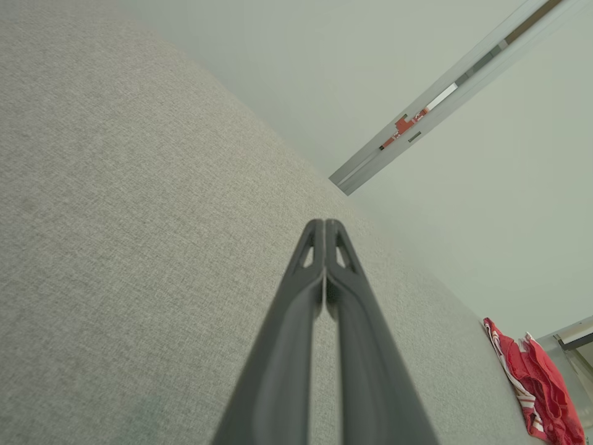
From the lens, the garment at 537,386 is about 48 centimeters away.
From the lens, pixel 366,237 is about 44 centimeters away.
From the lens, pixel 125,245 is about 20 centimeters away.
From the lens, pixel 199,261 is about 23 centimeters away.
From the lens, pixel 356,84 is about 69 centimeters away.
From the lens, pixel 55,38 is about 27 centimeters away.
